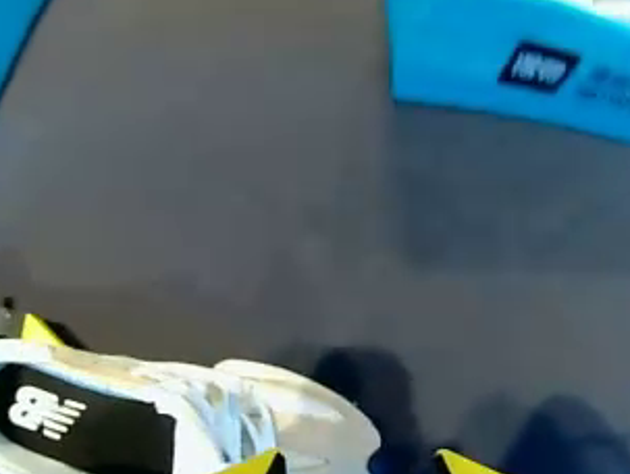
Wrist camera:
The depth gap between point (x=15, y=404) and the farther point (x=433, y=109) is 125 mm.
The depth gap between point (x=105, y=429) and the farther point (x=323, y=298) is 67 mm.
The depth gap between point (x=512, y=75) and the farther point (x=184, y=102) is 48 mm.
